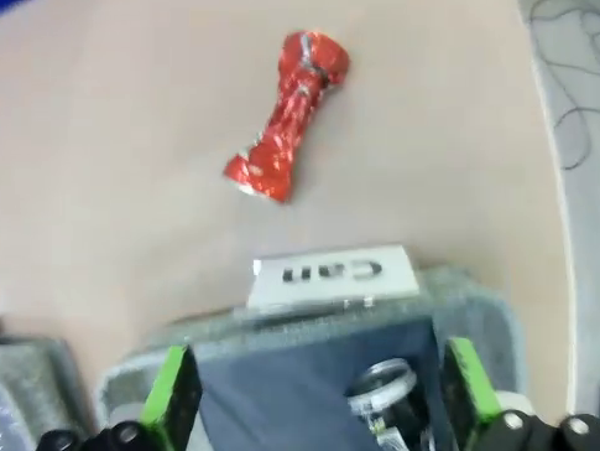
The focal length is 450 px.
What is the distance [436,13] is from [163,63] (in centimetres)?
23.4

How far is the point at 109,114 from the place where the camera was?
0.361 m

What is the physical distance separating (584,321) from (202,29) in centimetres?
132.8

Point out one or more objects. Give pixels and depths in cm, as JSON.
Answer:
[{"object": "basket wall", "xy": [495, 314], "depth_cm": 26.2}, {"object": "black can", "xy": [389, 405], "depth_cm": 28.6}, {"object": "red can", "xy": [287, 134], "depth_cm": 30.0}]

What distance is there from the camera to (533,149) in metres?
0.329

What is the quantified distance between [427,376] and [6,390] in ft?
1.081

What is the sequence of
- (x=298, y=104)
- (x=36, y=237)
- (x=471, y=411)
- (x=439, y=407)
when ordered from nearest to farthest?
(x=471, y=411), (x=298, y=104), (x=439, y=407), (x=36, y=237)

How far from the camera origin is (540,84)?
0.328 meters

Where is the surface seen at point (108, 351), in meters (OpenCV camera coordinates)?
(-0.171, 0.111, 0.364)

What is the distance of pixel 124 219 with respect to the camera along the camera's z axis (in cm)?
36.1

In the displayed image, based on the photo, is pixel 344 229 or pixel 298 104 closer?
pixel 298 104

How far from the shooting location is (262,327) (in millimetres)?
276

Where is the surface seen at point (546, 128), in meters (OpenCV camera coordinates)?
(0.204, -0.082, 0.328)

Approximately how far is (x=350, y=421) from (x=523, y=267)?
0.189 m

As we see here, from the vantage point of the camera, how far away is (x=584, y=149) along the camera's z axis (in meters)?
1.139

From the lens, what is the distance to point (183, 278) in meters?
0.357

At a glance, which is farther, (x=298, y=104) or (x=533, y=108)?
(x=533, y=108)

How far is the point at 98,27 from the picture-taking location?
36.3 centimetres
